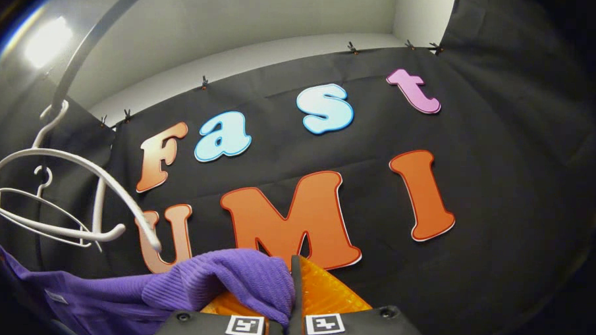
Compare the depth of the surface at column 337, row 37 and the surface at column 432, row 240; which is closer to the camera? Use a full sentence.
The surface at column 337, row 37 and the surface at column 432, row 240 differ in depth, and the closer of them is the surface at column 432, row 240.

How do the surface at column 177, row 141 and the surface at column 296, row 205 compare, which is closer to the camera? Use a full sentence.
Looking at the surface at column 177, row 141 and the surface at column 296, row 205, the camera sits closer to the surface at column 296, row 205.

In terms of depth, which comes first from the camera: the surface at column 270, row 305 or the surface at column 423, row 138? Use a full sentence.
Of the surface at column 270, row 305 and the surface at column 423, row 138, the camera is closer to the surface at column 270, row 305.

